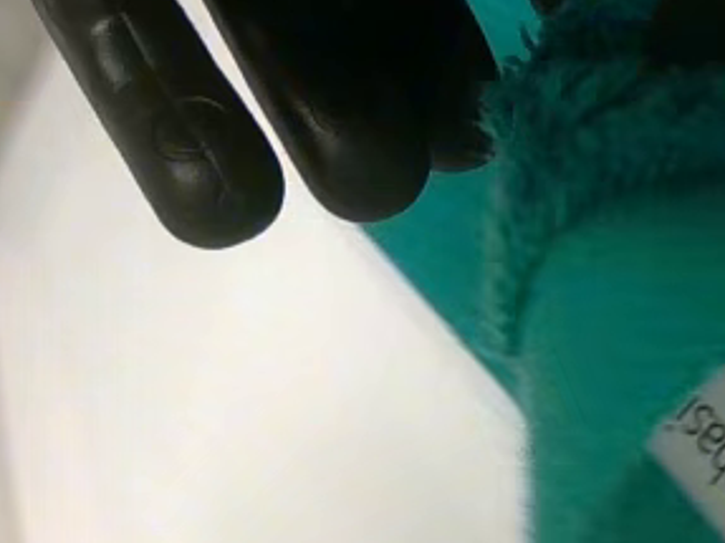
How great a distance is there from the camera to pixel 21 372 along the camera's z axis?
517 mm

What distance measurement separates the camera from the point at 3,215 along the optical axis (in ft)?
2.068

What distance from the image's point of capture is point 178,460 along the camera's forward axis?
35.8cm

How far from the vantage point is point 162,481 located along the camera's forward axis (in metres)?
0.362

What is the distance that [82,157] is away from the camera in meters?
0.544

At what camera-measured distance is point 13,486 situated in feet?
1.577
